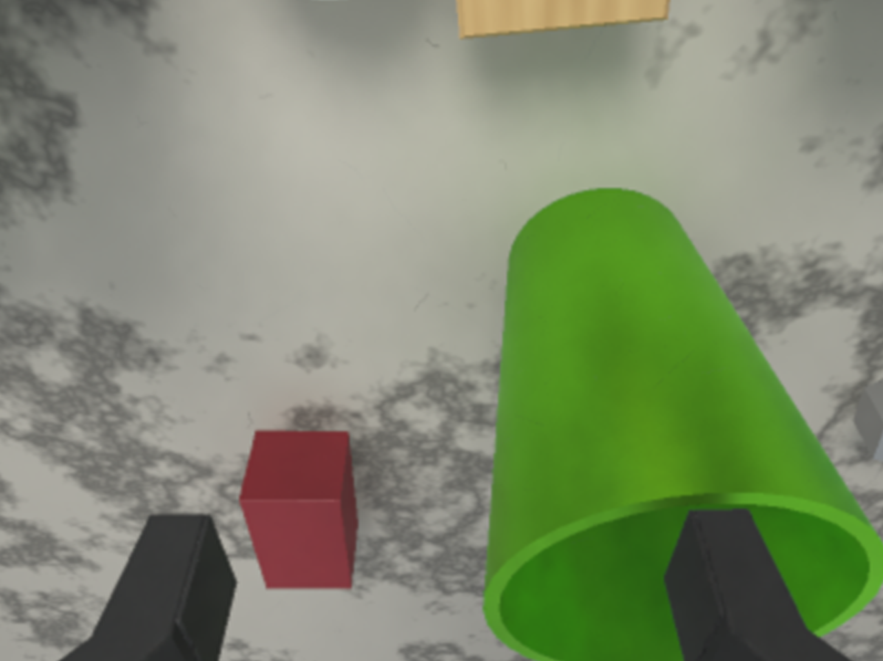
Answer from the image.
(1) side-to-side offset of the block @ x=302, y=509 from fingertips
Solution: 51 mm left
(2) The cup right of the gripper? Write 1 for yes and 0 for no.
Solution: 1
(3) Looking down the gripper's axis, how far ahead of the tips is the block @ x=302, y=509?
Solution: Approx. 78 mm
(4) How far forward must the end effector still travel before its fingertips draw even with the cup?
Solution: Approx. 16 mm
